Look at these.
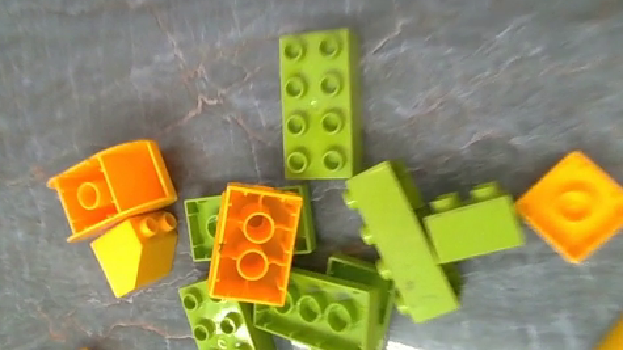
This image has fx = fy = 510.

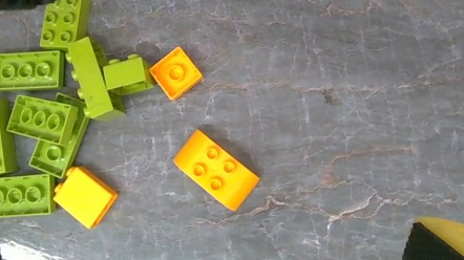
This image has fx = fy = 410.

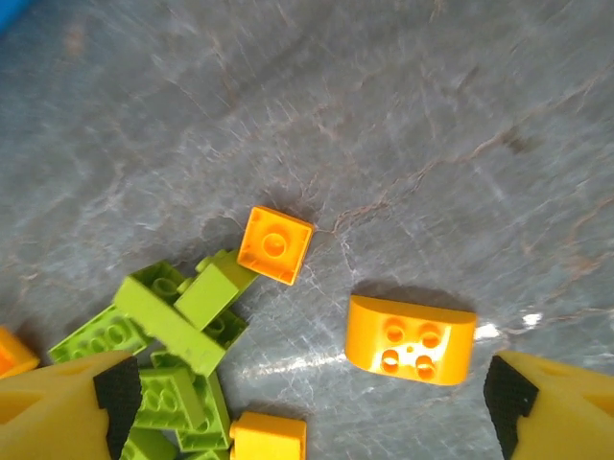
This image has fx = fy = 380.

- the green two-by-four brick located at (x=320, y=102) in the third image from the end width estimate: 3.4 cm
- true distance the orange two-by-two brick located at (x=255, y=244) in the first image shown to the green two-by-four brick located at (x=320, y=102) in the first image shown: 6.7 cm
